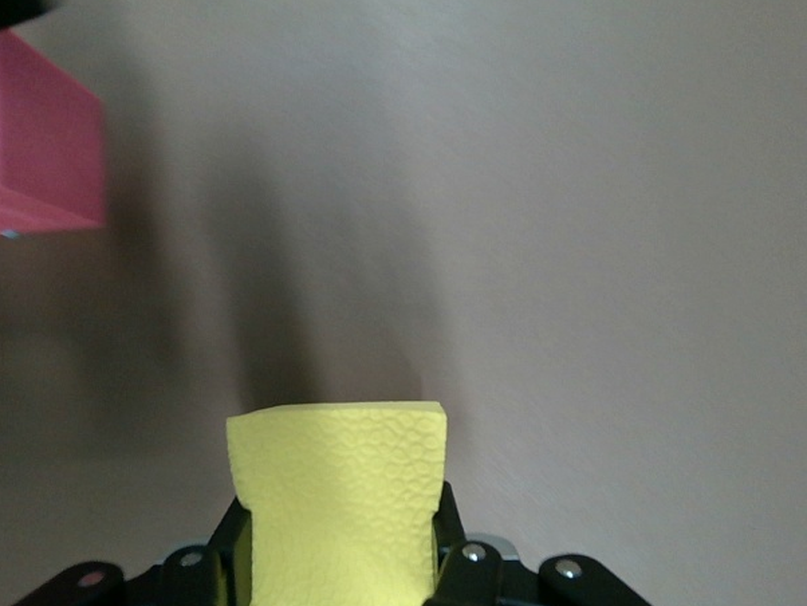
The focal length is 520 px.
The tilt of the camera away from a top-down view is 5 deg.
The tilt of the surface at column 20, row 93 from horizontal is 90 deg.
